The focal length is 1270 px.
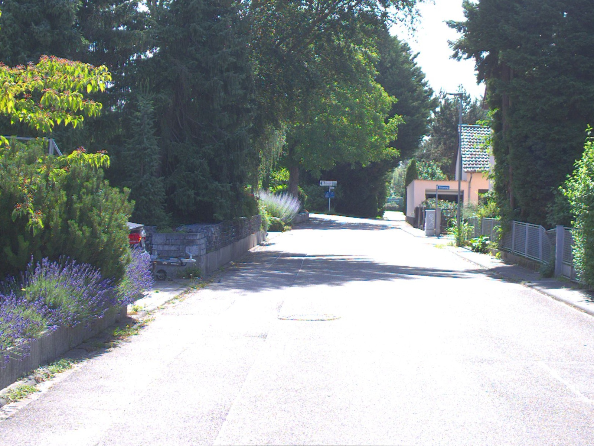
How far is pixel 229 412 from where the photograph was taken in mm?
8799

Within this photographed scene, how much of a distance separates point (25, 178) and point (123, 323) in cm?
252

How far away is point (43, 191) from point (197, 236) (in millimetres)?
10757

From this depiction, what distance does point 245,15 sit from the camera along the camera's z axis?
94.0 feet

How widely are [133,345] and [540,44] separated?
67.6ft

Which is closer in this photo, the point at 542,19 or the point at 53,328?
the point at 53,328

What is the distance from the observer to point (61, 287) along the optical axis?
11.5 metres

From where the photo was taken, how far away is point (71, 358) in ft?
36.8

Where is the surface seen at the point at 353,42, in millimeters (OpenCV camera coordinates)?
(1490, -4701, 33375)

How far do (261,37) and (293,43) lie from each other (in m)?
4.30

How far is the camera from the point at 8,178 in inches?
490

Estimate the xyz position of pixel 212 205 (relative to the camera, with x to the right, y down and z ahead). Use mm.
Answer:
(-1944, -392, 29197)

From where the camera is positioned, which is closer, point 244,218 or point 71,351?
point 71,351

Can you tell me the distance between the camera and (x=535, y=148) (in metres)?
31.6

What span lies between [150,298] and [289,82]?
1870 cm

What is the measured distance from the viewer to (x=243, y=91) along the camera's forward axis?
27.8 meters

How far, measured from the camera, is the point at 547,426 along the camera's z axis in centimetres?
844

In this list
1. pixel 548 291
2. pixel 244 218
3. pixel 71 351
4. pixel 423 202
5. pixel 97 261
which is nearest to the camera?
pixel 71 351

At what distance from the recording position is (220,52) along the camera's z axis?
2793 centimetres

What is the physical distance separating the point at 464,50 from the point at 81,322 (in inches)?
953

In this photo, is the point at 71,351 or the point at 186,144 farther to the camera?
the point at 186,144

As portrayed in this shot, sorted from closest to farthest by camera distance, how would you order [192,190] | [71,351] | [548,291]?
[71,351]
[548,291]
[192,190]

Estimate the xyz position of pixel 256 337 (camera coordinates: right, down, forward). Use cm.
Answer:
(-43, 120, 1341)
